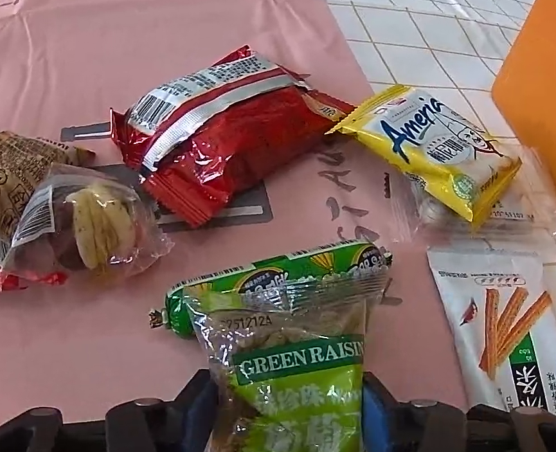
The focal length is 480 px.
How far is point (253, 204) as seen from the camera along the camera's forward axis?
0.217 meters

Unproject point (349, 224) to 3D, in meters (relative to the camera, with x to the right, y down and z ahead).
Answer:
(0.032, -0.001, 0.216)

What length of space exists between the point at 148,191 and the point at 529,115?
0.234m

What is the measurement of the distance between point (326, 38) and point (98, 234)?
0.224 meters

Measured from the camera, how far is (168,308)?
0.545 feet

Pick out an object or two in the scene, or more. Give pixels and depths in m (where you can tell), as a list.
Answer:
- red bag [225,130]: 0.208 m
- clear cookie bag [96,226]
- green sausage pack [276,278]: 0.163 m
- green raisin bag [299,387]: 0.133 m
- yellow Ameria pack [437,155]: 0.205 m

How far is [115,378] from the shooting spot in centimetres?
15.9

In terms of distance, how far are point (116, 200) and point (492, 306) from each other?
0.160 m

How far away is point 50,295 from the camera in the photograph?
17.4 cm

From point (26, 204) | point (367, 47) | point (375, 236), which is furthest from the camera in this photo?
point (367, 47)

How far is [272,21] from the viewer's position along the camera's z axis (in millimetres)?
320

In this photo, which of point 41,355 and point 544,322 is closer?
point 41,355

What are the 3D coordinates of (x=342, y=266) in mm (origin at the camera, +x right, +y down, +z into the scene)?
(23, 14, 170)

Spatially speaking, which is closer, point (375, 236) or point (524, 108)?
point (375, 236)

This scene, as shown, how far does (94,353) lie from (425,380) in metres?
0.128

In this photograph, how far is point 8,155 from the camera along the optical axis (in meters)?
0.169

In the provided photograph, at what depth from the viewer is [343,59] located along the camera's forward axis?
0.303m

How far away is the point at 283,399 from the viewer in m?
0.133
